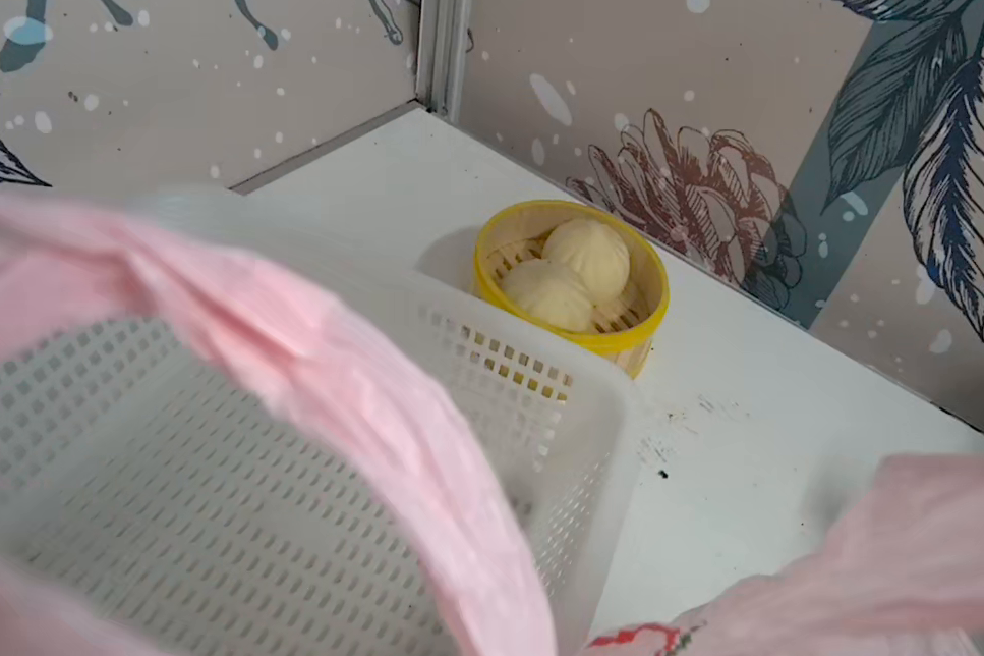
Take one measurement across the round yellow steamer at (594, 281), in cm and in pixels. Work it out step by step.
Physical size ≈ 16.4 cm
Edges: (485, 225), (663, 317)
Size in pixels = √((663 - 485)² + (317 - 225)²) = 200 px
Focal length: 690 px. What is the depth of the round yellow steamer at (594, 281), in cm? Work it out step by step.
Depth = focal length × physical size / size in pixels = 690 × 16.4 / 200 = 56.6 cm
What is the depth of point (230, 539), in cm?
41.2
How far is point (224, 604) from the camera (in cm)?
38.7
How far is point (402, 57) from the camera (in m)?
0.803
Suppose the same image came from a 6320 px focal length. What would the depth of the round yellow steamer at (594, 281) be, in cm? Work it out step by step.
Depth = focal length × physical size / size in pixels = 6320 × 16.4 / 200 = 518.2 cm
